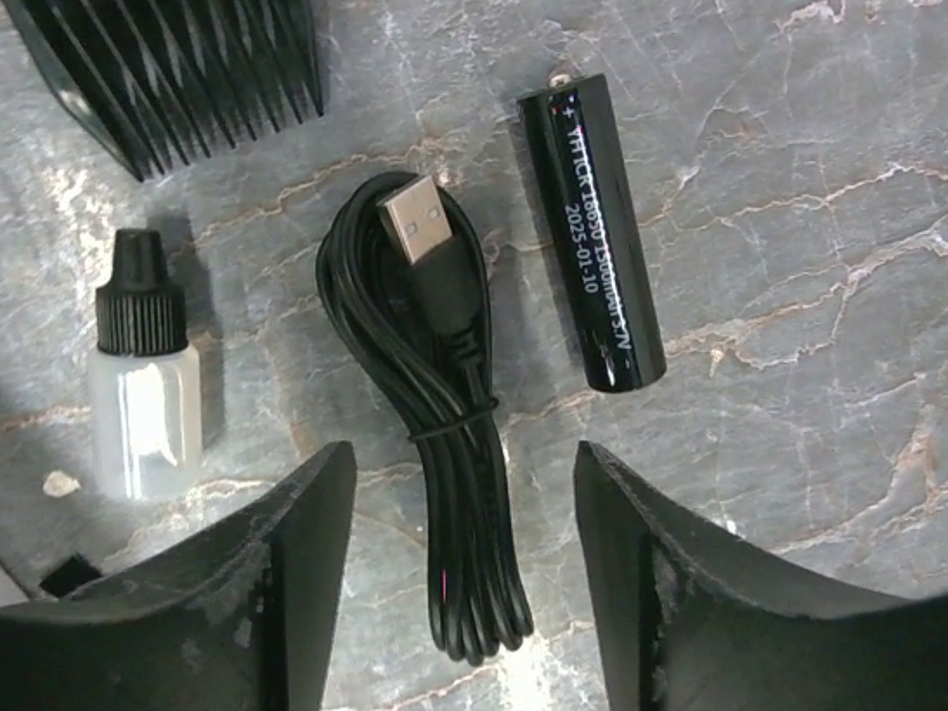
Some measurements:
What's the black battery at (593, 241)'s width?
about 17 mm

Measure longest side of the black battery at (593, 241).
about 64 mm

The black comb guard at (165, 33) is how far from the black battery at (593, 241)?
about 87 mm

